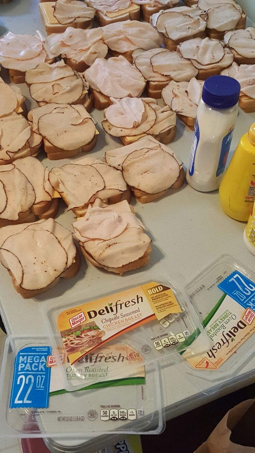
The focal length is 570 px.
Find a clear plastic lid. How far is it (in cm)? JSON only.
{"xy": [120, 328], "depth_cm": 84.9}
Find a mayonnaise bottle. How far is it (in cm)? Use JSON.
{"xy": [213, 132], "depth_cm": 93.8}
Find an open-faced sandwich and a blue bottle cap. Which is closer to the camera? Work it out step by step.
Open-faced sandwich: at (88, 184), depth: about 99.7 cm
Blue bottle cap: at (221, 92), depth: about 89.4 cm
Compare the depths: 89.4 < 99.7
Closer: blue bottle cap
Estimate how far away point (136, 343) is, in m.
0.840
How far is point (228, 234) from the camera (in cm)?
98.8
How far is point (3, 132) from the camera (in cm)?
106.8
